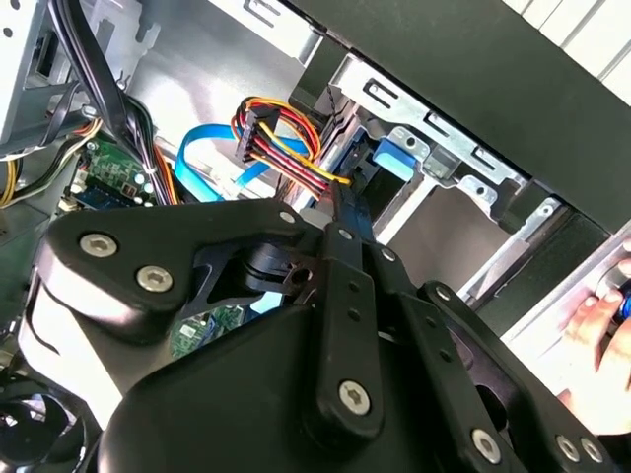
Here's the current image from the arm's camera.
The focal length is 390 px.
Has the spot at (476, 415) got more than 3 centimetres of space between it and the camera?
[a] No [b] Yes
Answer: [b] Yes
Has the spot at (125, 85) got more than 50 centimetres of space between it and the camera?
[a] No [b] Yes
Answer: [a] No
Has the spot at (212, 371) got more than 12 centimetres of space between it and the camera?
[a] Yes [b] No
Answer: [b] No
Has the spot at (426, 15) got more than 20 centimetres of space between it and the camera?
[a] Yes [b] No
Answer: [b] No
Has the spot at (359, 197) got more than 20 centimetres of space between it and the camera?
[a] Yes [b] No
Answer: [b] No
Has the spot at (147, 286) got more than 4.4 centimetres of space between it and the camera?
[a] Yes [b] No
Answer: [a] Yes
